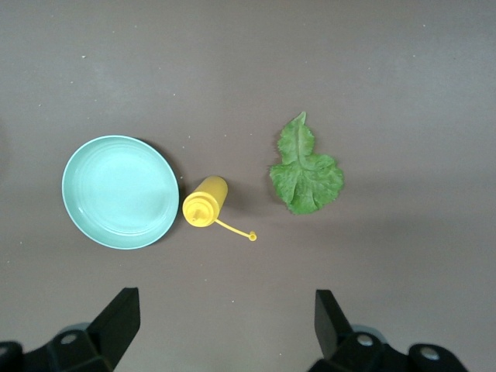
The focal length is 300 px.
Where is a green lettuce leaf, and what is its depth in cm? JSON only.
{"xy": [307, 180], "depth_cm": 51.3}
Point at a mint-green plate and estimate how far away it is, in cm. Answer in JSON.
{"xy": [119, 185], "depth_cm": 52.2}
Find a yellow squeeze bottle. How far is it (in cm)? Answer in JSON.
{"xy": [202, 205], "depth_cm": 37.6}
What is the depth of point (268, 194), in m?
0.529
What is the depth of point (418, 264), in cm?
55.4
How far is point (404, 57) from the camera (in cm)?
47.8
